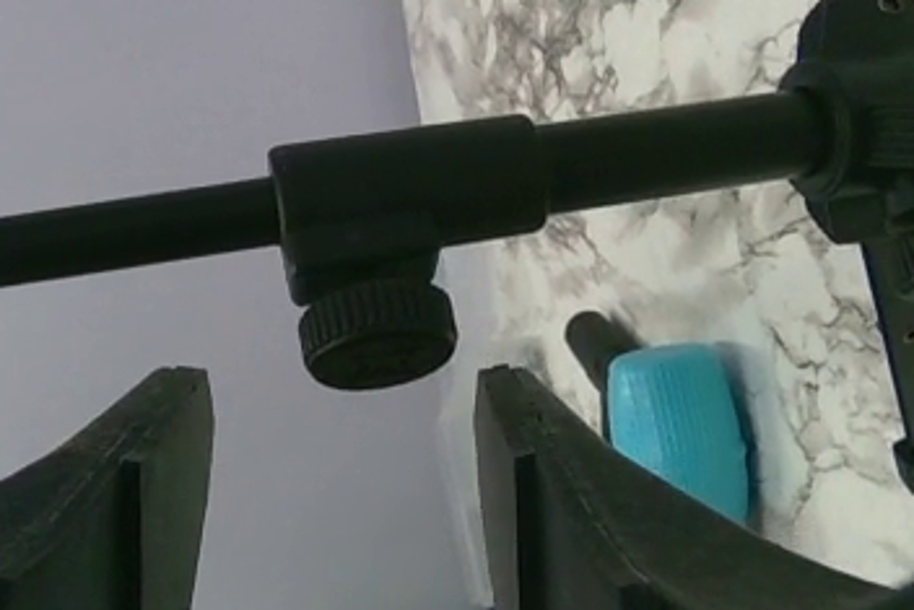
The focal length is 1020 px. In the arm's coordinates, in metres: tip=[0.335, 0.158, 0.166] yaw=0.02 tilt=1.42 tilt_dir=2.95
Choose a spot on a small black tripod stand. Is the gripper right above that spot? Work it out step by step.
Small black tripod stand: pixel (884, 125)
Spot straight below the gripper: (368, 386)
Offset right in the picture ≈ -0.013 m (as if seen from straight overhead; perspective puts the point's pixel right of the landing spot)
Offset up in the picture ≈ 0.028 m
Picture right, in the arm's axes = (cos(yaw), sin(yaw)) = (cos(0.02), sin(0.02)) = (1.000, 0.020)
Picture up, in the arm's axes = (-sin(yaw), cos(yaw)) = (-0.020, 1.000)
Move = offset right × picture right + offset up × picture up = -0.013 × (1.000, 0.020) + 0.028 × (-0.020, 1.000) = (-0.014, 0.028) m
Target = tip + move = (0.335, 0.158) + (-0.014, 0.028) = (0.321, 0.186) m
Length of the move = √((-0.014)² + 0.028²) = 0.031 m
Lined up (within 0.02 m)? 0.031 ≥ 0.02, so no
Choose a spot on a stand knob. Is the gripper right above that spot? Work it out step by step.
Stand knob: pixel (375, 333)
Spot straight below the gripper: (368, 386)
Offset right in the picture ≈ 0.003 m
Offset up in the picture ≈ 0.014 m
Picture right, in the arm's axes = (cos(yaw), sin(yaw)) = (cos(0.02), sin(0.02)) = (1.000, 0.020)
Picture up, in the arm's axes = (-sin(yaw), cos(yaw)) = (-0.020, 1.000)
Move = offset right × picture right + offset up × picture up = 0.003 × (1.000, 0.020) + 0.014 × (-0.020, 1.000) = (0.003, 0.014) m
Target = tip + move = (0.335, 0.158) + (0.003, 0.014) = (0.338, 0.172) m
Length of the move = √(0.003² + 0.014²) = 0.014 m
Lined up (within 0.02 m)? 0.014 < 0.02, so yes
